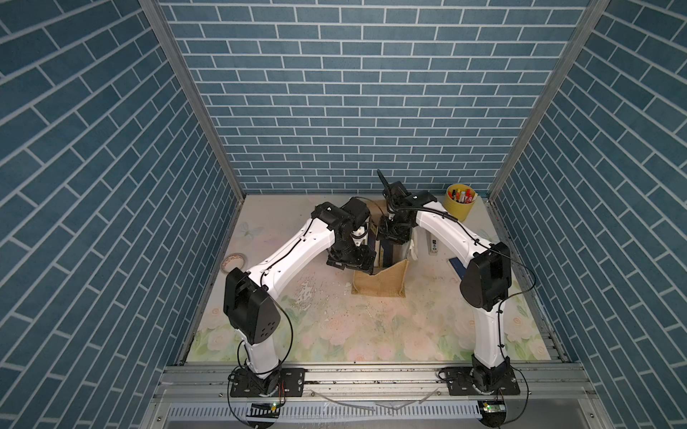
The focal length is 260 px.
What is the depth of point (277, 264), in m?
0.484
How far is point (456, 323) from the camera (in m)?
0.868
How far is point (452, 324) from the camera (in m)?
0.866
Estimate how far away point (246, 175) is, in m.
1.182
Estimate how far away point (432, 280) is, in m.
0.962
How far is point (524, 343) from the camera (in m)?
0.829
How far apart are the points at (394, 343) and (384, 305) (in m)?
0.122
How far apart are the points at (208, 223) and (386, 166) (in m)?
0.751
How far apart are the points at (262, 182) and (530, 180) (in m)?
1.124
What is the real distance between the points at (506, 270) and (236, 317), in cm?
54.4
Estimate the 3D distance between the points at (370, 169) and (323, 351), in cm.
73.6
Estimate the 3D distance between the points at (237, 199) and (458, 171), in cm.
103.5
